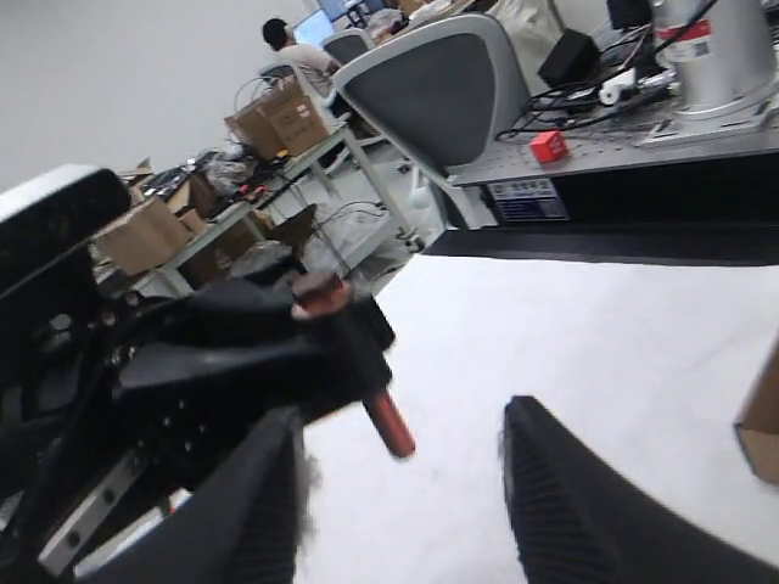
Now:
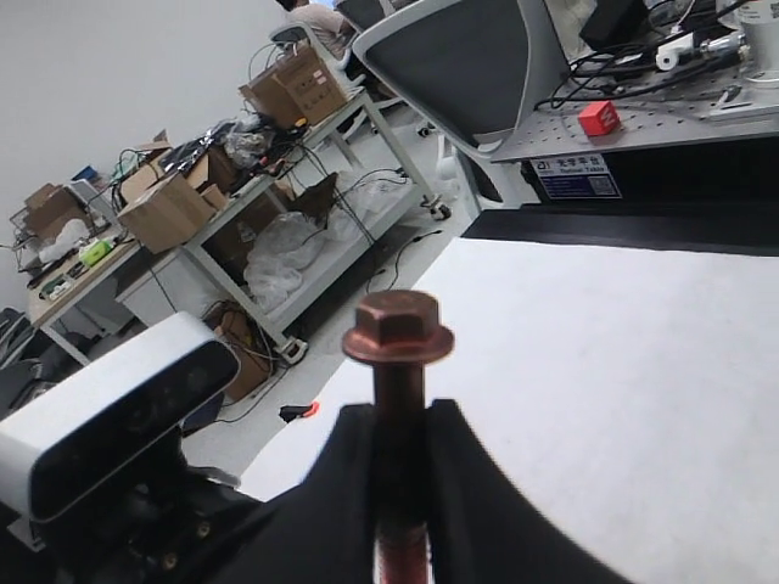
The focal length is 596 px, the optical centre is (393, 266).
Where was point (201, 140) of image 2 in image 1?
[183, 167]
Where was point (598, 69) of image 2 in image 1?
[550, 103]
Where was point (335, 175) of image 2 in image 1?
[314, 206]
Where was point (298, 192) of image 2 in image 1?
[277, 222]
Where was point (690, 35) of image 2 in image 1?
[630, 73]
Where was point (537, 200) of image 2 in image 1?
[495, 222]
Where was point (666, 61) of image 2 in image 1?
[608, 96]
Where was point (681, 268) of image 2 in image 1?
[613, 278]
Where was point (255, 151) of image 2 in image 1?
[236, 179]
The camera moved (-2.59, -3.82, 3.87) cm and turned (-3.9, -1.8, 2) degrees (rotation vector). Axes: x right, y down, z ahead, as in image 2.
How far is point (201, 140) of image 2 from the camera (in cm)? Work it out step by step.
In image 1: (183, 167)
Lens distortion: small
Without the rotation = (183, 167) rotated by (3.9, 1.8, -2) degrees = (197, 133)
Shift in y = 133 - 140 = -7 px, too small to triangulate
Depth by eye ≈ 224.2 cm
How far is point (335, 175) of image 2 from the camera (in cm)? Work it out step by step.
In image 1: (314, 206)
Lens distortion: small
Without the rotation = (314, 206) rotated by (3.9, 1.8, -2) degrees = (330, 167)
Shift in y = 167 - 175 = -8 px, too small to triangulate
Depth by eye ≈ 246.3 cm
